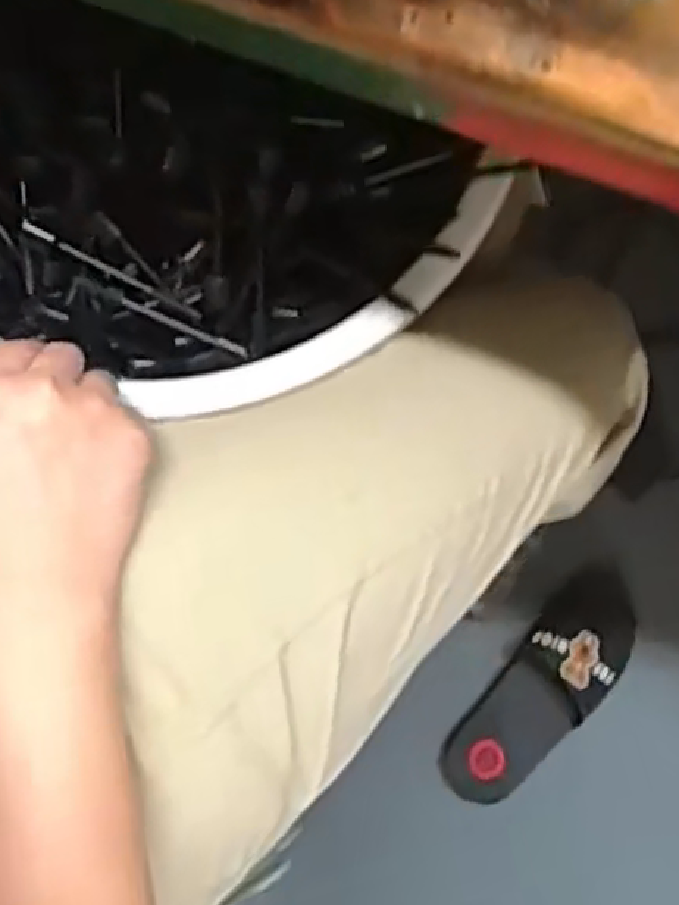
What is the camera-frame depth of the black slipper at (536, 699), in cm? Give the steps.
Edge pixels: (621, 577), (459, 799)
Physical size across the view ≈ 26.0 cm
Apparent size = sqrt((621 - 459)^2 + (799 - 577)^2) = 275 px
Focal length ≈ 960 px
Distance = focal length * physical size / apparent size = 960 * 26.0 / 275 = 90.8 cm
